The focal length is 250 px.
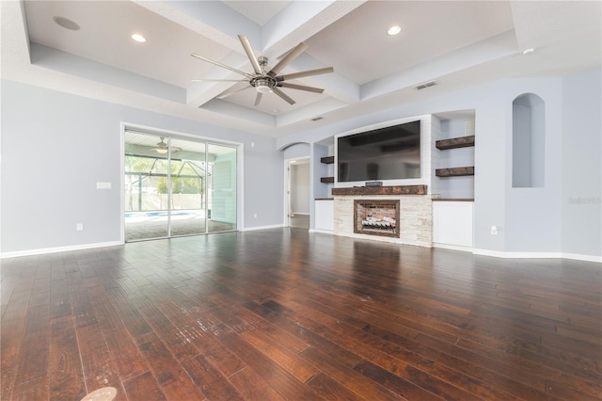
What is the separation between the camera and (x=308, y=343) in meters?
1.64

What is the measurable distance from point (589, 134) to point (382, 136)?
3.08 m

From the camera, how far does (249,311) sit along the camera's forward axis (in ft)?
6.91

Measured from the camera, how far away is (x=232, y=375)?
1.35 meters

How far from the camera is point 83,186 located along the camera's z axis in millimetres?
4719

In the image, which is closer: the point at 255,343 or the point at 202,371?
the point at 202,371

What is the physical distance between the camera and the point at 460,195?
16.1ft

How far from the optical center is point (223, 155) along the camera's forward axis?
23.1 feet

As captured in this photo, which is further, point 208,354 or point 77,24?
point 77,24

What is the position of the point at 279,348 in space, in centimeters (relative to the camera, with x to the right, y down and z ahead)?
(-13, 94, 159)

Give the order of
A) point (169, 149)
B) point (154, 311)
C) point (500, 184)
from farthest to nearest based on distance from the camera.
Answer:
point (169, 149), point (500, 184), point (154, 311)

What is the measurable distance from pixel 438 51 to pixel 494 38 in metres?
0.68

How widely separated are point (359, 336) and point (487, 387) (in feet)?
2.32

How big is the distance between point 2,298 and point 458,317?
412 cm

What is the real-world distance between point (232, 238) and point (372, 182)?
345cm

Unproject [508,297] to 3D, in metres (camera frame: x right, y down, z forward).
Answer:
(1.97, 0.92, 2.36)

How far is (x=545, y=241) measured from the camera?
12.9 ft

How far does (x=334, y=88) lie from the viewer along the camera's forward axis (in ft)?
14.6

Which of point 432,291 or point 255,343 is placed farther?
point 432,291

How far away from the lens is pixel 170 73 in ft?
14.8

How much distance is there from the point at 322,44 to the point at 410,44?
51.1 inches

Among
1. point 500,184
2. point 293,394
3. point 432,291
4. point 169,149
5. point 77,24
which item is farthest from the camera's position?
point 169,149

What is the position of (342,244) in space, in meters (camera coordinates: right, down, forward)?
(0.86, 0.89, 5.08)
